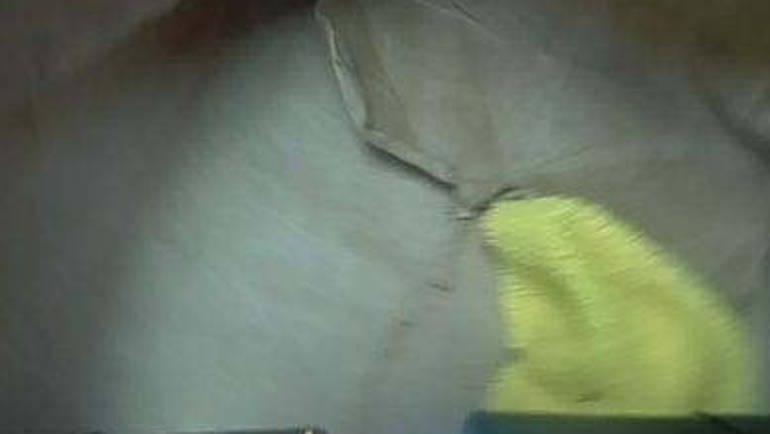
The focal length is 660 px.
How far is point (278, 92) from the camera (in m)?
0.188
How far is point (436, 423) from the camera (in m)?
0.173
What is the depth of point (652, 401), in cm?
15.6
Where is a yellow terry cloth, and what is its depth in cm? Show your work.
Pixel: (612, 327)
Edges: (501, 306), (727, 306)
Size in the image = 727 − 501 = 226 px
Physical size ≈ 5.6 cm
Depth = focal length × physical size ÷ size in the image = 660 × 5.6 ÷ 226 = 16.4 cm
